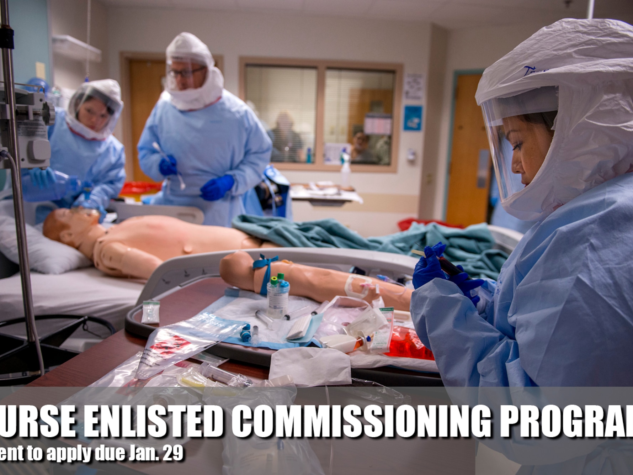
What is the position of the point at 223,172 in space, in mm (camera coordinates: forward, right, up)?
(3097, -649, 450)

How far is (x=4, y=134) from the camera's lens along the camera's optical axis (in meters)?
1.20

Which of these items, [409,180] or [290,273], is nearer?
[290,273]

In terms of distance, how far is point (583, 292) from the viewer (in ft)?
2.23

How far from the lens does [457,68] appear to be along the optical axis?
18.1 ft

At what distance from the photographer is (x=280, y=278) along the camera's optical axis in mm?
1391

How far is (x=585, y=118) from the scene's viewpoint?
754mm

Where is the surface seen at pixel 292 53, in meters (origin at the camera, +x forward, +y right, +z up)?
(5.27, -0.29, 2.17)

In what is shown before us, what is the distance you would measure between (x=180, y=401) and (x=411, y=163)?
5.11 m

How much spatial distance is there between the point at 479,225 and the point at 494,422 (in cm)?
174

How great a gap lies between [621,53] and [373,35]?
16.4ft

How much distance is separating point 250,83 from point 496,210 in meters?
3.24

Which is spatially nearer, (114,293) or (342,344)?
(342,344)

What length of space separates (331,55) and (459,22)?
153cm

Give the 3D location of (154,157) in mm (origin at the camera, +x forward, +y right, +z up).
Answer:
(3024, -1100, 543)

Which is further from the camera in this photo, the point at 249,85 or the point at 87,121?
the point at 249,85

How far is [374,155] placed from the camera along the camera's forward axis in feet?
18.9

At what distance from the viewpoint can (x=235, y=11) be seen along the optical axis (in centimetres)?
506

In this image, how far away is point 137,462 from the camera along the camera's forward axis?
791 mm

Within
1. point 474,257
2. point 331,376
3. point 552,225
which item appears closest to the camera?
point 552,225

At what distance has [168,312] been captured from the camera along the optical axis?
1383 mm

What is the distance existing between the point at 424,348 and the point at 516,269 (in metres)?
0.36

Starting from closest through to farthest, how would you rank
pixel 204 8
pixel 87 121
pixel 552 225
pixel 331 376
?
1. pixel 552 225
2. pixel 331 376
3. pixel 87 121
4. pixel 204 8
